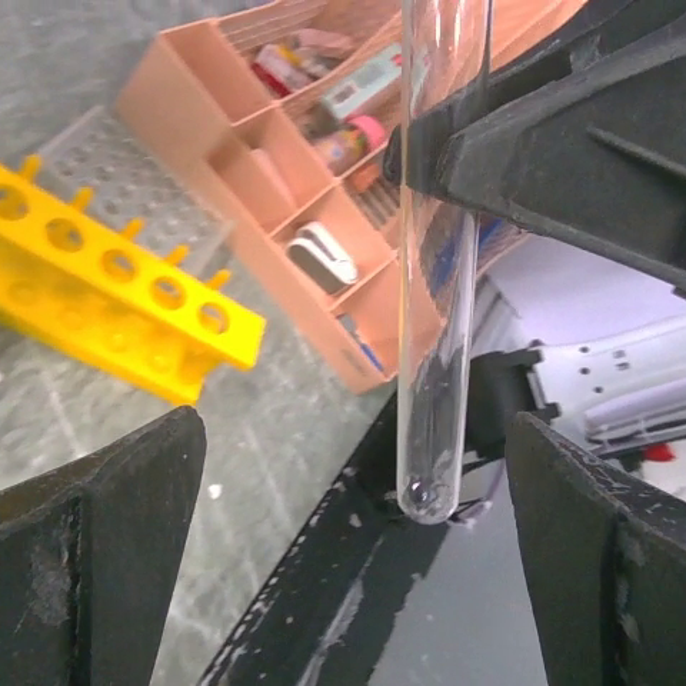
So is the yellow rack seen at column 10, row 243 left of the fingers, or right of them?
left
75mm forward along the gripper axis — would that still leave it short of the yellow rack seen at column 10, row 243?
yes
